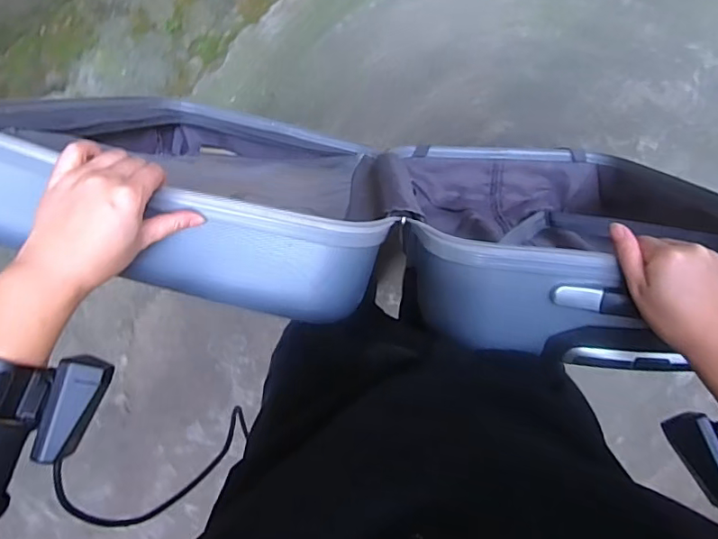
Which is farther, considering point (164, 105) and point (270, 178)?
point (164, 105)

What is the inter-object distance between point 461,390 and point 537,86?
1.21 metres

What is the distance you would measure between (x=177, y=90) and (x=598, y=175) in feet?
3.33

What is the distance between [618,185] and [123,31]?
46.40 inches

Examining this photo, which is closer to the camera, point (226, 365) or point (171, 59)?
point (171, 59)

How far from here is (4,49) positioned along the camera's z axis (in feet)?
4.02

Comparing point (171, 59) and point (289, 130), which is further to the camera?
point (171, 59)

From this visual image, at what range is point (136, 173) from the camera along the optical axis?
0.41 metres

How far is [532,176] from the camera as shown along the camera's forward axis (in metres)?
1.07

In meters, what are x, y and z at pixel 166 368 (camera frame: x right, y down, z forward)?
(-0.527, 0.265, 1.493)

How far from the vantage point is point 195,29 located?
1296 millimetres

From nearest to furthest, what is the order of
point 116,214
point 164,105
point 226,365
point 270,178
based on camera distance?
point 116,214 → point 270,178 → point 164,105 → point 226,365

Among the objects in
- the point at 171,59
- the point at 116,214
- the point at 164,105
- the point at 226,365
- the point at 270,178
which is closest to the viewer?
the point at 116,214

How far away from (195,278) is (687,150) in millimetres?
1424

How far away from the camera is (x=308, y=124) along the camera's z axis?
1.39 metres

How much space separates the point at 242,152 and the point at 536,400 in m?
0.79

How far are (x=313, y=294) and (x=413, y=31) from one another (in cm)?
108.1

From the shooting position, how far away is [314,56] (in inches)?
52.85

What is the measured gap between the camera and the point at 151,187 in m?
0.41

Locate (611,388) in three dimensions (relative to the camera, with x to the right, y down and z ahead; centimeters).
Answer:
(67.6, 31.6, 144.9)

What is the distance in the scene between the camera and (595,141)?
55.34 inches

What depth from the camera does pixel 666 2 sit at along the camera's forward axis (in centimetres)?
131.8

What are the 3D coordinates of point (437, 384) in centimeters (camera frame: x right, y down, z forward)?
(5.8, 8.3, 40.0)
